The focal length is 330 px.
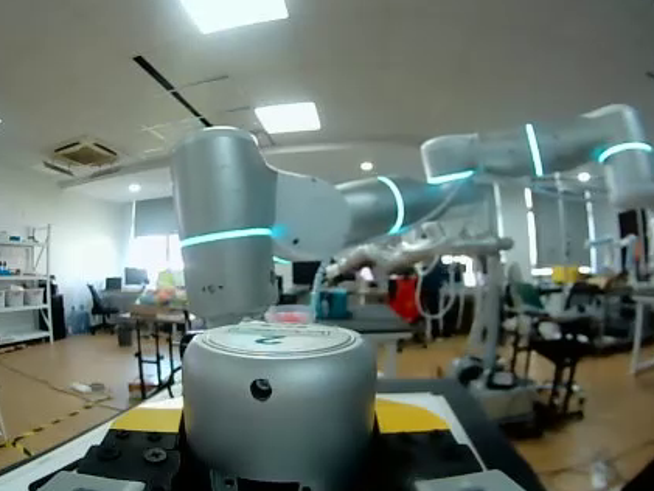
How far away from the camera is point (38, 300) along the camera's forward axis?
325.1 centimetres

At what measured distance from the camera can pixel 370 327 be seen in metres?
1.62

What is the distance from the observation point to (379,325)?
1.66 metres

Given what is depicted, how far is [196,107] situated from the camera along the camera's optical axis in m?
2.83

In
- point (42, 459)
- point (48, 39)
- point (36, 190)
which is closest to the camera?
point (42, 459)

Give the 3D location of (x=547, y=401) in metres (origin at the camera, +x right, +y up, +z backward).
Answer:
(1.558, -1.025, -1.699)

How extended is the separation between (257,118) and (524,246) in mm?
4608

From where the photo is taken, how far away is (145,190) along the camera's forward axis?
15.914 feet

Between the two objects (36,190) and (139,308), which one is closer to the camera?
(139,308)

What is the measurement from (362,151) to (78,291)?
4996 mm

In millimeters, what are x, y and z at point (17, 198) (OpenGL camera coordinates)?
(-4418, 774, -3155)

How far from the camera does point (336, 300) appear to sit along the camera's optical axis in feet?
6.42

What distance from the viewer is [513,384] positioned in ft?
5.44

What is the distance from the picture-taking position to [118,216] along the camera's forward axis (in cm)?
537.3

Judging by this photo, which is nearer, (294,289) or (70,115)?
(70,115)

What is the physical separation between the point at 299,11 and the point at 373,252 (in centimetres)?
157.4

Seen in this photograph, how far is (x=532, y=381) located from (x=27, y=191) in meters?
6.20
